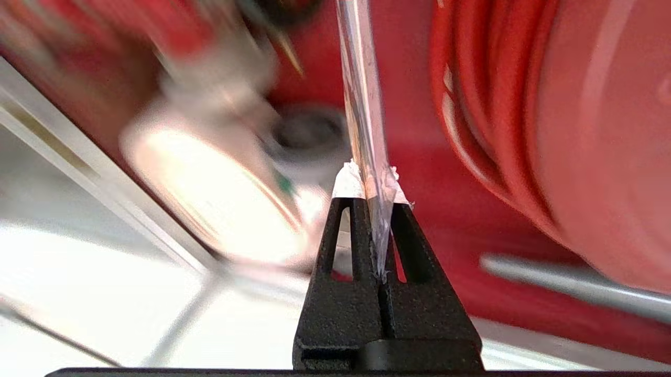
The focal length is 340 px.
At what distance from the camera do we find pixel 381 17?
297mm

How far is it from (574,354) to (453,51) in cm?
34.8

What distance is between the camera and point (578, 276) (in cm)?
40.3

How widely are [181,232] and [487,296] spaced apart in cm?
43.9

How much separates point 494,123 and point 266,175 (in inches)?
9.93

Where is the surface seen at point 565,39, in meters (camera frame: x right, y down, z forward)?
(0.093, -0.062, 0.140)

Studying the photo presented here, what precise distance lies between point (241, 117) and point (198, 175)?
0.266 ft

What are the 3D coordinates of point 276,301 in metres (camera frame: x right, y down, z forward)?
(-0.093, 0.164, 0.499)

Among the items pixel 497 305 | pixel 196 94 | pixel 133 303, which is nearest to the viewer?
pixel 196 94

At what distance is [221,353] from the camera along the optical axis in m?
0.464

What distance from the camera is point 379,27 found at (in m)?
0.302

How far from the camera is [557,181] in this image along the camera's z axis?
18.8 cm

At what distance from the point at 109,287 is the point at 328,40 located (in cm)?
63.9

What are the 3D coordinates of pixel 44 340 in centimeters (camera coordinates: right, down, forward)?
(-55.0, 28.2, 63.0)

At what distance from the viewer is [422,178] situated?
0.456m

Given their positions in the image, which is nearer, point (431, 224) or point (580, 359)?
point (580, 359)

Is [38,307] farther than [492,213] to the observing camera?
Yes

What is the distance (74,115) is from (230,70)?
19.6 centimetres

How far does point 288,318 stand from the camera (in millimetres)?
478

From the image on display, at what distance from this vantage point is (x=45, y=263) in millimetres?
752

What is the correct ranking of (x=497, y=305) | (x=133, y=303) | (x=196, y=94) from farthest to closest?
1. (x=133, y=303)
2. (x=497, y=305)
3. (x=196, y=94)

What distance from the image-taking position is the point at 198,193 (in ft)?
1.371

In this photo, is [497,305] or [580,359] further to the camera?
[497,305]
